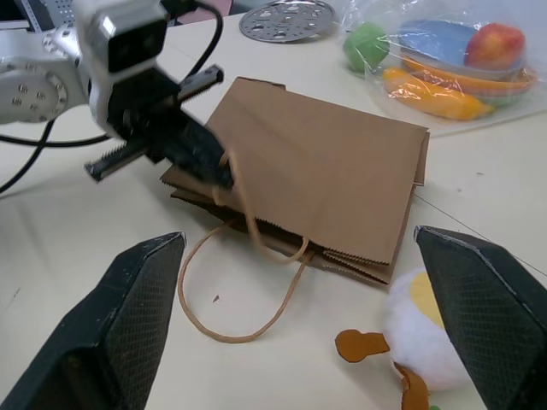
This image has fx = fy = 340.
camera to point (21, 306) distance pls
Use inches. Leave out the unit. 9.9
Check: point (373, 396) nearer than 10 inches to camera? yes
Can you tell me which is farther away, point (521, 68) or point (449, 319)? point (521, 68)
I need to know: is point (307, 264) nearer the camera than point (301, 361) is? no
